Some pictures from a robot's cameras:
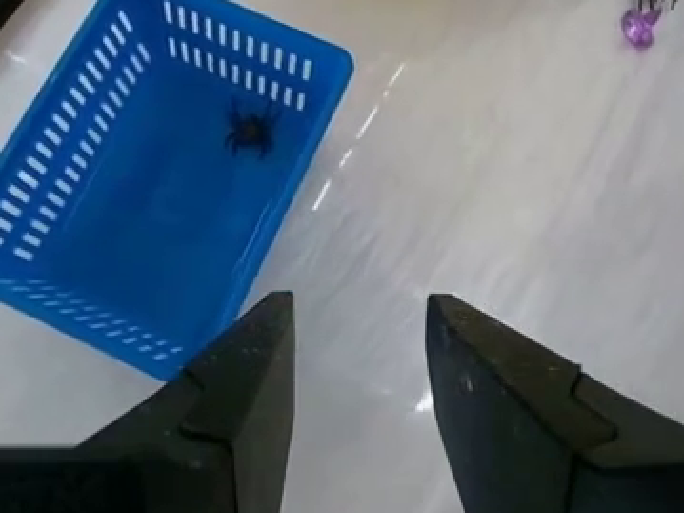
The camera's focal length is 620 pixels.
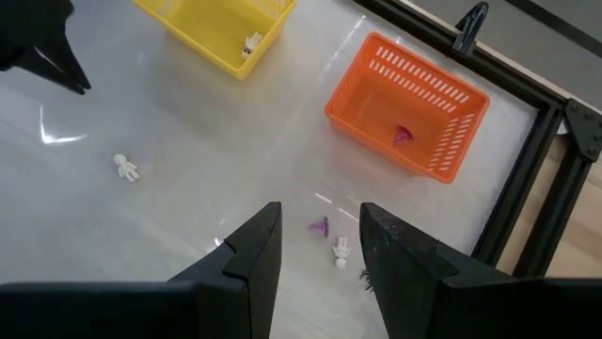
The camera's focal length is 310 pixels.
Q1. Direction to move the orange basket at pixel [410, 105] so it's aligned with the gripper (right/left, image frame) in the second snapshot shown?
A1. Left

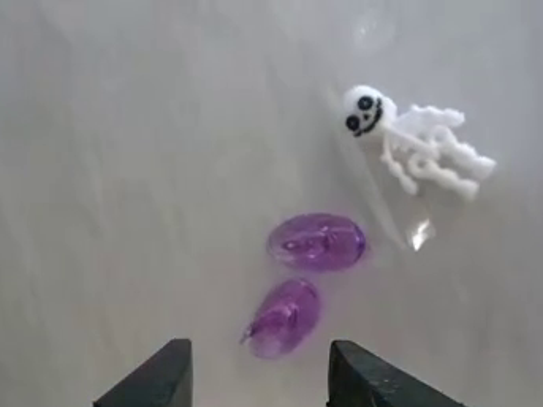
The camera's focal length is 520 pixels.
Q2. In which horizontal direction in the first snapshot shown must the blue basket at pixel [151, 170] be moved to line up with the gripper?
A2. Right

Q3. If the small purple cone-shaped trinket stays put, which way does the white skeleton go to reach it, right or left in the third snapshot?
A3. Left

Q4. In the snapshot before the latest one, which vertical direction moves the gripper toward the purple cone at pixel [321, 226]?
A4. Down

